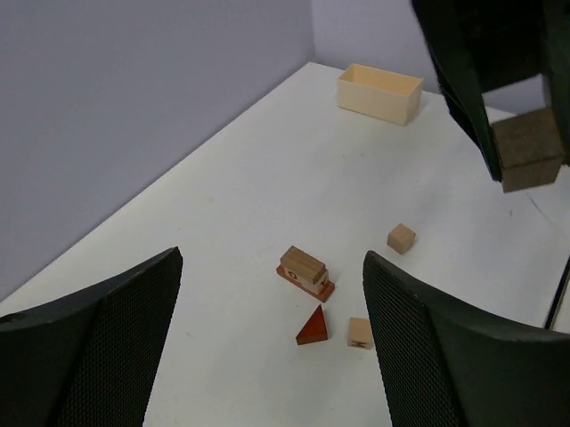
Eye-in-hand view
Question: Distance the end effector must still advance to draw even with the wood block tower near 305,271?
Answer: 16 cm

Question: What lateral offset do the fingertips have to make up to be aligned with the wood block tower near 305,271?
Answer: 3 cm to the right

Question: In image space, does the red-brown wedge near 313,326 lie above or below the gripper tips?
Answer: Below

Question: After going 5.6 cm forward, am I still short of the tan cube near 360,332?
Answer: Yes

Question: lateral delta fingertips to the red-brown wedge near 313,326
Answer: 4 cm to the right

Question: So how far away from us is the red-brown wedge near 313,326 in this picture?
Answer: 46 cm

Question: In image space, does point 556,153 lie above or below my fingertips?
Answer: Above

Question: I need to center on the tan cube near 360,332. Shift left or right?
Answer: Right

